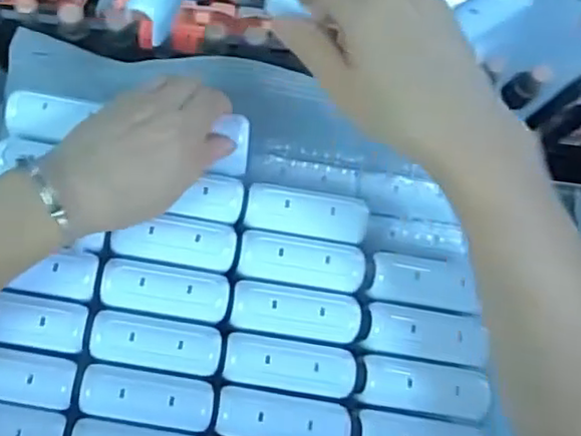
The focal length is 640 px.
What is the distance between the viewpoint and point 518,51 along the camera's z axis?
1352 millimetres

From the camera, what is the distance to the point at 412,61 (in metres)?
0.296

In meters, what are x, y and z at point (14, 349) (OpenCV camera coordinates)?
(-0.157, 0.075, 0.340)

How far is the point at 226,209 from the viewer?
1.291ft

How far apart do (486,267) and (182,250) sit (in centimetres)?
16.9

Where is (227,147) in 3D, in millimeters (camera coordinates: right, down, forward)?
(-39, -42, 381)

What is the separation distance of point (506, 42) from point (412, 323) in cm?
109.1

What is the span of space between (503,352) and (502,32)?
1135 millimetres

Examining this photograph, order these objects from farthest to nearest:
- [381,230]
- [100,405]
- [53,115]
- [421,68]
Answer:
[381,230]
[53,115]
[100,405]
[421,68]

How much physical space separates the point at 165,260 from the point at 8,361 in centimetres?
10.8

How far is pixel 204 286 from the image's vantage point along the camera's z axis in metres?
0.375

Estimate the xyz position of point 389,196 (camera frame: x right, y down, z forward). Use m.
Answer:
(0.063, -0.014, 0.438)

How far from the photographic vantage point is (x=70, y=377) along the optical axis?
0.349 m

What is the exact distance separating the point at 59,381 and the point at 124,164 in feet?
0.428

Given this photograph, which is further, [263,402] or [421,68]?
[263,402]

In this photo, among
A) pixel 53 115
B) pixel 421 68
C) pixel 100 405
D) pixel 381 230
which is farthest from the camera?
pixel 381 230

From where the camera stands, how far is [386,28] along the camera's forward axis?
0.971 ft

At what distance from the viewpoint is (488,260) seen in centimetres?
31.5

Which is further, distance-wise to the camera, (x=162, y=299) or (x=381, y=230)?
(x=381, y=230)

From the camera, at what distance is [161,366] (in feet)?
1.185

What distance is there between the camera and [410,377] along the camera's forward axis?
1.264 ft

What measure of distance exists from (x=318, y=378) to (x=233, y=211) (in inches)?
4.37

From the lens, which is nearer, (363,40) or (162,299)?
(363,40)
